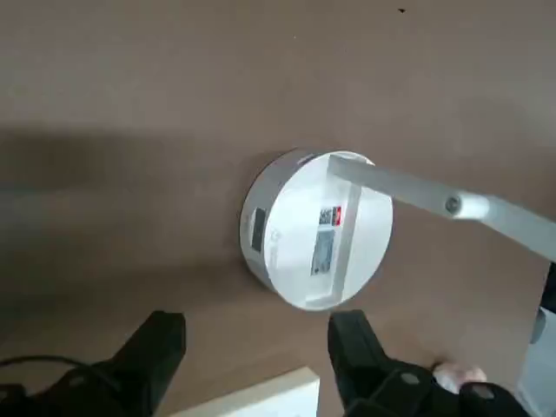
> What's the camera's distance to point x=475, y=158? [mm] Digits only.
373
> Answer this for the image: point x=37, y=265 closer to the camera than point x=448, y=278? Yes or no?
yes
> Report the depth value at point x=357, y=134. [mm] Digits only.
276
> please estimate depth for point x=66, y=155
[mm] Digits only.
176
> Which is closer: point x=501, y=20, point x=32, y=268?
point x=32, y=268
